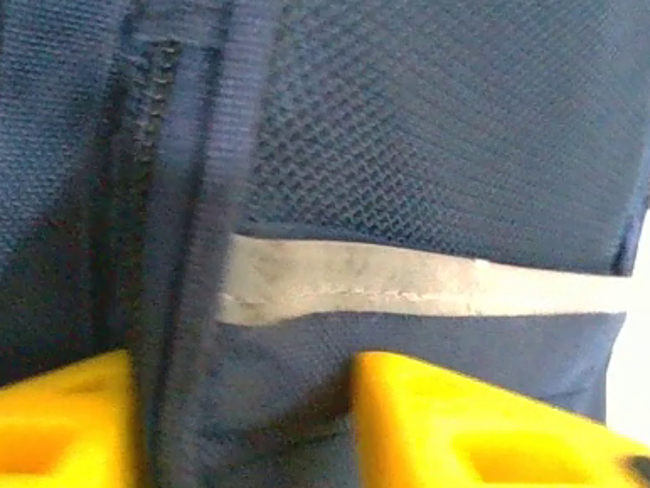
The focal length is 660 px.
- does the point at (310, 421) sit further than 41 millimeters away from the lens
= Yes
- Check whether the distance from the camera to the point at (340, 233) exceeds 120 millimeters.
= No
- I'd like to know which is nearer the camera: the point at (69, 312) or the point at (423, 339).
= point at (69, 312)
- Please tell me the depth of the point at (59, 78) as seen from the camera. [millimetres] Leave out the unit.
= 69
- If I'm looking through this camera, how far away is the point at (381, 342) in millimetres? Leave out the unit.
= 96
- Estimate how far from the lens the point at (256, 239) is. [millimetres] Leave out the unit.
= 75
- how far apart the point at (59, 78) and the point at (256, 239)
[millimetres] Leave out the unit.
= 29
